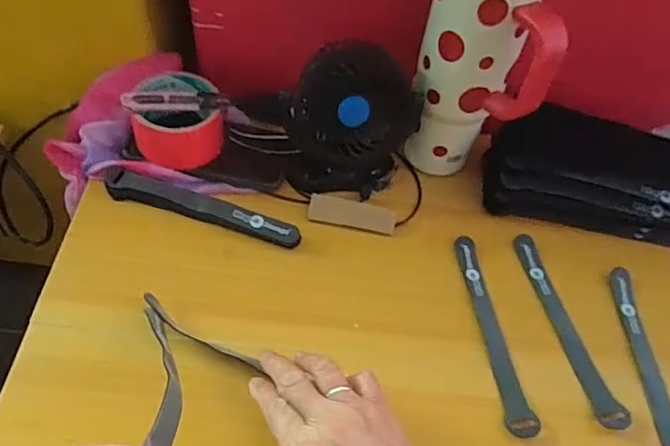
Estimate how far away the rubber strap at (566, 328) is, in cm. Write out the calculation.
Edges: (514, 238), (620, 430)
Actual size ≈ 19.7 cm
Size in the image = sqrt((620 - 514)^2 + (430 - 238)^2) = 219 px
Focal length ≈ 540 px
Distance = focal length * actual size / size in the image = 540 * 19.7 / 219 = 48.6 cm
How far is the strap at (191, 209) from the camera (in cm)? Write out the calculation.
Edges: (104, 180), (301, 235)
Actual size ≈ 19.7 cm
Size in the image = sqrt((301 - 104)^2 + (235 - 180)^2) = 205 px
Distance = focal length * actual size / size in the image = 540 * 19.7 / 205 = 51.9 cm
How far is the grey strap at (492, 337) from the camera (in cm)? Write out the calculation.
Edges: (455, 241), (528, 438)
Actual size ≈ 18.6 cm
Size in the image = sqrt((528 - 455)^2 + (438 - 241)^2) = 210 px
Distance = focal length * actual size / size in the image = 540 * 18.6 / 210 = 47.8 cm
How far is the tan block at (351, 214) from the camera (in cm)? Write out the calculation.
Edges: (308, 205), (396, 222)
Actual size ≈ 8.8 cm
Size in the image = sqrt((396 - 308)^2 + (222 - 205)^2) = 90 px
Distance = focal length * actual size / size in the image = 540 * 8.8 / 90 = 52.8 cm
